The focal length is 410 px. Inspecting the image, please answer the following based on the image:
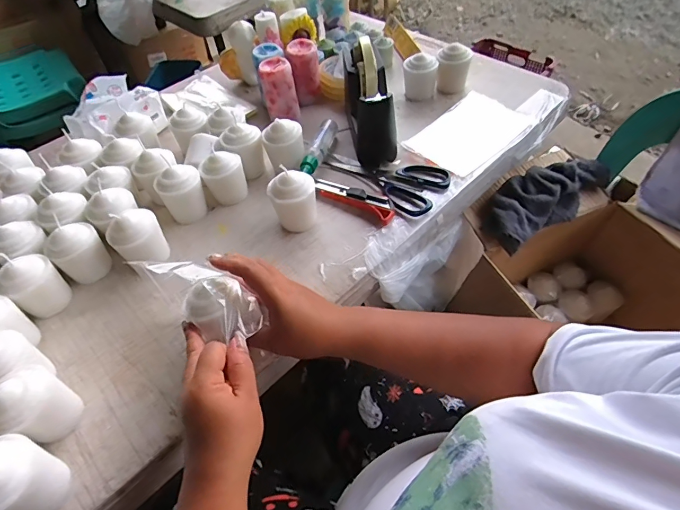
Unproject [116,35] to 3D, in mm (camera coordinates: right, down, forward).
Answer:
(-653, -642, 1207)

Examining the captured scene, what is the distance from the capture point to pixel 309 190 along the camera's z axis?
0.503m

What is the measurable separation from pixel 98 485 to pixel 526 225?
0.614 meters

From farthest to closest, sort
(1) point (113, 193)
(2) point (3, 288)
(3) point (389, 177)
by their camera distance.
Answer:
(3) point (389, 177)
(1) point (113, 193)
(2) point (3, 288)

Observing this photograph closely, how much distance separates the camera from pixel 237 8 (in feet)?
3.336

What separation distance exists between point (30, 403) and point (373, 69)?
1.753 feet

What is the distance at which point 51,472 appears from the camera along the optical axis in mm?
336

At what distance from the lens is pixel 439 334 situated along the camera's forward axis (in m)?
0.371

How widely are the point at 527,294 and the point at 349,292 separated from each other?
419mm

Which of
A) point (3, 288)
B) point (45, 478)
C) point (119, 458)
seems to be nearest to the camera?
point (45, 478)

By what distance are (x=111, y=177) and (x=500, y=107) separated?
59.3 centimetres

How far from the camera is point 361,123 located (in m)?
0.561

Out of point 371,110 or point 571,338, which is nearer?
point 571,338

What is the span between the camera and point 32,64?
1528mm

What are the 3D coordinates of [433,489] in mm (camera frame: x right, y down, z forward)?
(58, 146, 255)

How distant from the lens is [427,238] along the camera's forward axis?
1.798ft

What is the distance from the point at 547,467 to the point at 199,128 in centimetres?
60.0

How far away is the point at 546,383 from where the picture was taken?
32.6 centimetres

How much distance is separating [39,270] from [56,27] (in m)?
1.710

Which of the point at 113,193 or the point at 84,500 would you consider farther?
the point at 113,193

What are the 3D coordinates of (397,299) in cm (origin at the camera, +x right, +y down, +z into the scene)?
(7.2, 5.6, 51.3)

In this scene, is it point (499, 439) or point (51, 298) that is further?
point (51, 298)

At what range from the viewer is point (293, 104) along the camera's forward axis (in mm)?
676
